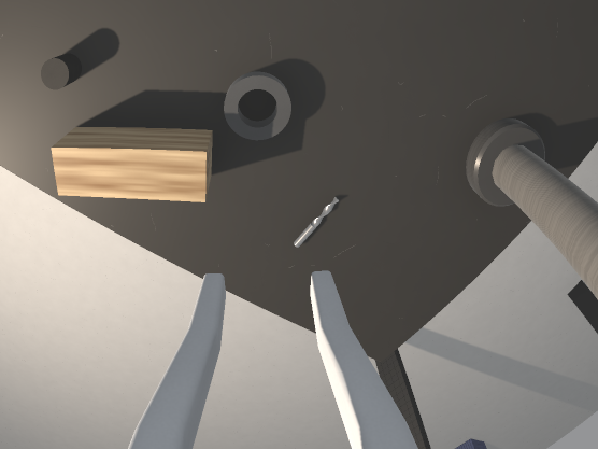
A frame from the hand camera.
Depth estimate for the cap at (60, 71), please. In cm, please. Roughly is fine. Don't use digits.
twenty-six centimetres
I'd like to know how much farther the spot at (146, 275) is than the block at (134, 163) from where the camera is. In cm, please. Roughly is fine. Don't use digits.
one hundred twenty-six centimetres
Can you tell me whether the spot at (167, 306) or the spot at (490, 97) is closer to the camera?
the spot at (490, 97)
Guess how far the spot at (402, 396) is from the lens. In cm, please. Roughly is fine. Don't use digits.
one hundred forty centimetres
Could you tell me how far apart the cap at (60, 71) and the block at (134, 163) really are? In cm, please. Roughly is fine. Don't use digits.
ten centimetres
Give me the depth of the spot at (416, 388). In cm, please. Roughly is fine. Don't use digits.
two hundred sixteen centimetres
